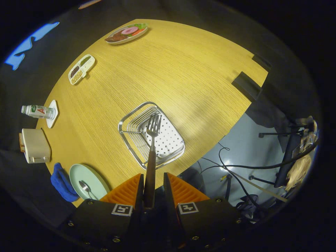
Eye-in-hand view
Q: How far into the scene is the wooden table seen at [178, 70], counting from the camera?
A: 25.2 centimetres.
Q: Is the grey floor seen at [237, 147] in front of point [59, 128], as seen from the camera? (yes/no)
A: No.
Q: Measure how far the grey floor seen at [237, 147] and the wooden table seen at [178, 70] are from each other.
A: 87.2 centimetres.
